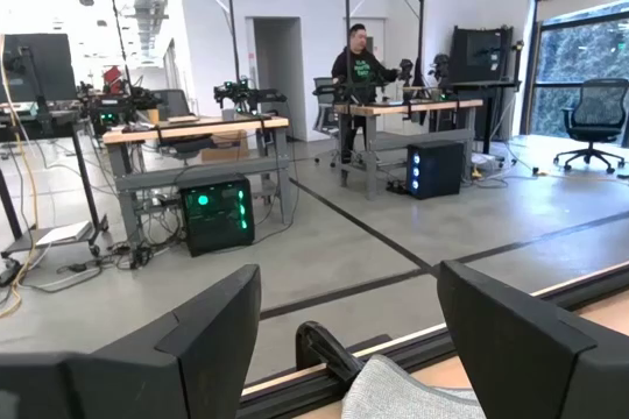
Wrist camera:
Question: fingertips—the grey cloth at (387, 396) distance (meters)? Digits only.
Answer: 0.216

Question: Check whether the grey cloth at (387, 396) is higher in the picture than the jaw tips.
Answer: no

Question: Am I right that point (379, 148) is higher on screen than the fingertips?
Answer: yes

